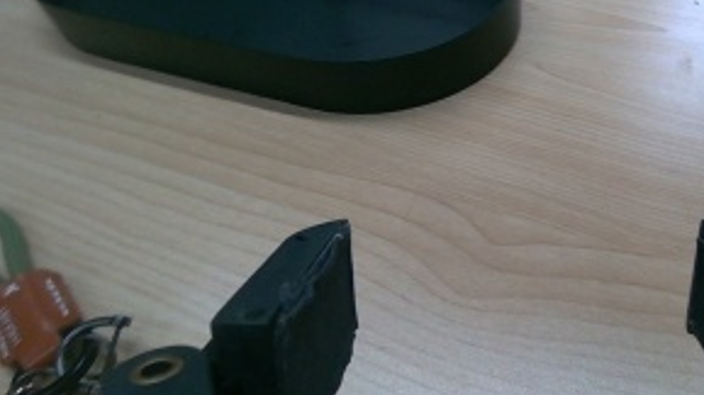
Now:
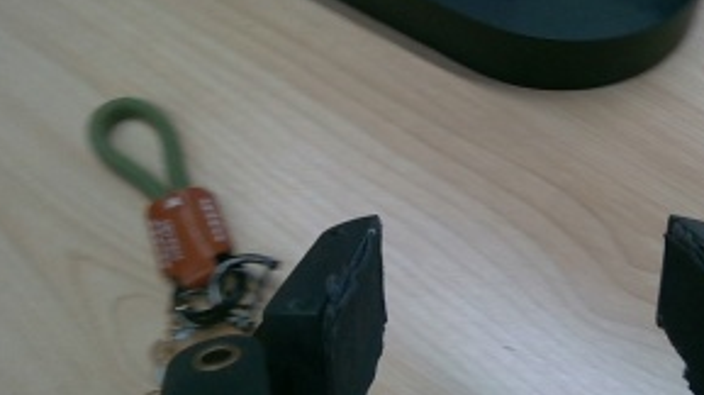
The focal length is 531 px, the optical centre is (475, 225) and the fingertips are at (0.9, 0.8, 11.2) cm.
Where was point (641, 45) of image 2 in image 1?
[471, 46]
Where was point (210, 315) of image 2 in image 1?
[56, 388]
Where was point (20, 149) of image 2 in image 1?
out of view
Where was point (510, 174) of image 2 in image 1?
[365, 190]
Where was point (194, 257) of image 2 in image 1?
[36, 338]
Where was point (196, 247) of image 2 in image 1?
[38, 327]
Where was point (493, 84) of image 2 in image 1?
[342, 117]
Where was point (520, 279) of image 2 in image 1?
[385, 281]
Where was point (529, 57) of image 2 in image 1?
[366, 82]
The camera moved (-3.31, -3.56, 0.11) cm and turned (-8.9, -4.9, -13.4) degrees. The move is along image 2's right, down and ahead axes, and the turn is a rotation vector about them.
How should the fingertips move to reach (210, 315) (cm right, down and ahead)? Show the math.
Match in image 1: (56, 388)
Lens distortion: small
Without the rotation = (56, 388) rotated by (8.9, 4.9, 13.4) degrees = (118, 208)
Parallax in y = 208 - 315 = -107 px
Pixels from centre = 208 - 225 = -17 px
Depth = (focal length * move down - pixels from centre * move ahead) / parallax = (531 * (-3.56) - (-17) * 0.11) / (-107) = (-1890.36 - (-1.87)) / (-107) = -1888.49 / (-107) = 17.6 cm
Right of the camera = (x - centre x) * depth / focal length = (210 - 475) * 17.6 / 531 = -8.8 cm
Down from the camera = (y - centre y) * depth / focal length = (315 - 225) * 17.6 / 531 = 3.0 cm
From the fingertips = (right, down, depth) - fingertips = (-8.8, 3.0, 17.6) - (0.9, 0.8, 11.2) = (-9.7, 2.2, 6.4) cm
Would the fingertips close on that exact spot? no
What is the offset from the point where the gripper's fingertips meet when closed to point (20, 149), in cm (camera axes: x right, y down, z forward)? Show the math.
Match in image 1: out of view, so can't triangulate
Depth ≈ 22.5 cm
Right of the camera ≈ -19.5 cm
Down from the camera ≈ -3.2 cm
From the fingertips = (right, down, depth) - fingertips = (-19.5, -3.2, 22.5) - (0.9, 0.8, 11.2) = (-20.4, -4.0, 11.3) cm
Would the fingertips close on that exact spot? no
